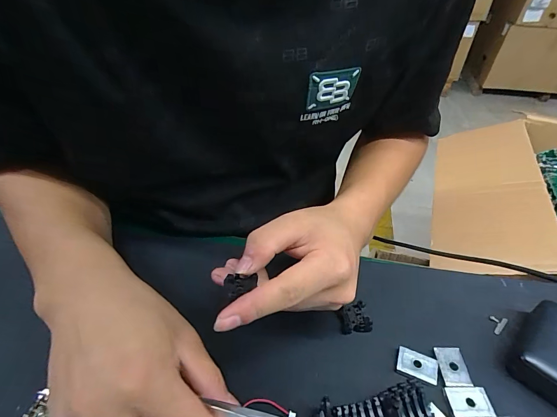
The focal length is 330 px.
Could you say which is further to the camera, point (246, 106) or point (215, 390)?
point (246, 106)

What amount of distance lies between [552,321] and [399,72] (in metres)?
0.232

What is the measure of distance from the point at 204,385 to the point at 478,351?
0.209 meters

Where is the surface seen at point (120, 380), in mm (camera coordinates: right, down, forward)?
(-77, 84, 159)

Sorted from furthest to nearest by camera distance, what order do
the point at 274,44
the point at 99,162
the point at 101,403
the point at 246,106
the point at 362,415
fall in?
the point at 99,162 → the point at 246,106 → the point at 274,44 → the point at 362,415 → the point at 101,403

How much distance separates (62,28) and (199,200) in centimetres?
17.6

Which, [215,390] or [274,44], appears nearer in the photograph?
[215,390]

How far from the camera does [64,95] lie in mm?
224

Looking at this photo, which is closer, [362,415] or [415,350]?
[362,415]

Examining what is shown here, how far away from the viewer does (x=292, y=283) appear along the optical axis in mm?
194

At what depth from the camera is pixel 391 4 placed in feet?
0.762

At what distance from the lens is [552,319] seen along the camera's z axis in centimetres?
25.1

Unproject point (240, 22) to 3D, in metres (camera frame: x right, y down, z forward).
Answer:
(-0.025, -0.121, 0.211)

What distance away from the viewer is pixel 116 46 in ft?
0.691

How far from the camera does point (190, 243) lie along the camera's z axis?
343mm

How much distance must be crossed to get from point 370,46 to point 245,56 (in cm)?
9.8

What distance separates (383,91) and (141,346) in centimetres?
27.0

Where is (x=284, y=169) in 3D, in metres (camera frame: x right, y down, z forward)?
(0.006, -0.040, 0.331)

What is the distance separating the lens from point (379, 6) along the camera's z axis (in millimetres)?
231

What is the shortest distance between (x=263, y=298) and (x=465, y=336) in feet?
0.600

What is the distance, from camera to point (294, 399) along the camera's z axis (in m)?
0.226

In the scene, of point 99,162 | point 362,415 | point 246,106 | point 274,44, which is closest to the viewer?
point 362,415

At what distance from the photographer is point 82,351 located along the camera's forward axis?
0.173m
